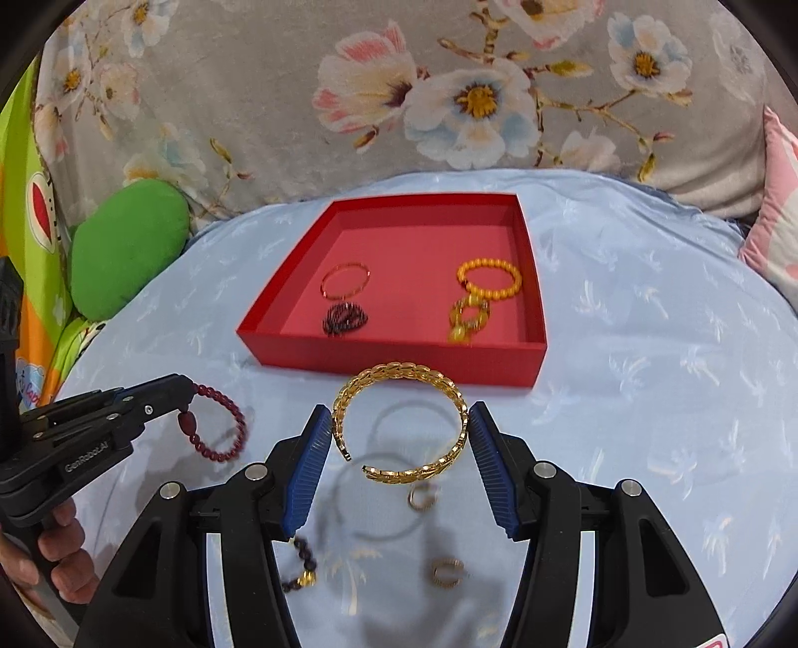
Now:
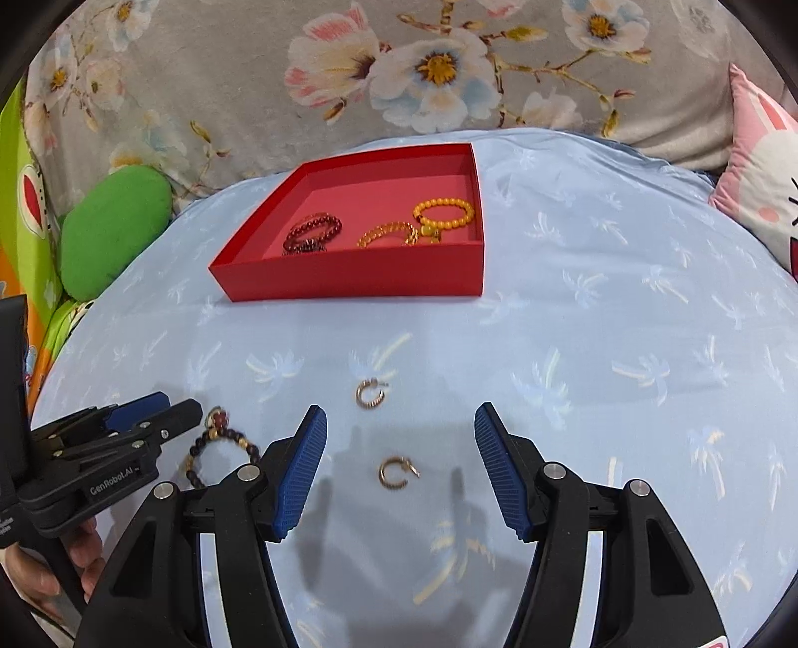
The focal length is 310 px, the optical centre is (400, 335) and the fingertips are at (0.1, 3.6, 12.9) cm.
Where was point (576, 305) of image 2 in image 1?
[621, 397]
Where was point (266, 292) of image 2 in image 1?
[300, 363]
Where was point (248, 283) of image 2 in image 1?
[279, 352]
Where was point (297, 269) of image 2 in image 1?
[335, 348]
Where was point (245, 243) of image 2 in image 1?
[273, 300]
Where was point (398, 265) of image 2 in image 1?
[452, 357]
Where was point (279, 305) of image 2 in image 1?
[315, 380]
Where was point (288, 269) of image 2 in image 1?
[325, 347]
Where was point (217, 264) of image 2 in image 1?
[245, 329]
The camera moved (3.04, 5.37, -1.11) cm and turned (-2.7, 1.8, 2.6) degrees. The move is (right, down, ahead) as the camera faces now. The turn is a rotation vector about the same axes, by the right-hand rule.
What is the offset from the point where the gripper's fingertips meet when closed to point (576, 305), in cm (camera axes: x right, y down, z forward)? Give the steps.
In image 1: (621, 397)
Lens distortion: too large to triangulate
Depth ≈ 20.6 cm
Right of the camera ≈ 13.3 cm
Down from the camera ≈ -2.3 cm
From the fingertips = (right, down, depth) - fingertips = (13.3, -2.3, 20.6) - (0.1, 3.6, 12.9) = (13.2, -5.9, 7.7) cm
Between the fingers? no
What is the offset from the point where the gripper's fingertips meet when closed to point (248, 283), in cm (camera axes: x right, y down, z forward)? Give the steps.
In image 1: (279, 352)
Lens distortion: too large to triangulate
Depth ≈ 24.8 cm
Right of the camera ≈ -13.5 cm
Down from the camera ≈ -4.6 cm
From the fingertips = (right, down, depth) - fingertips = (-13.5, -4.6, 24.8) - (0.1, 3.6, 12.9) = (-13.6, -8.2, 11.9) cm
Between the fingers? no
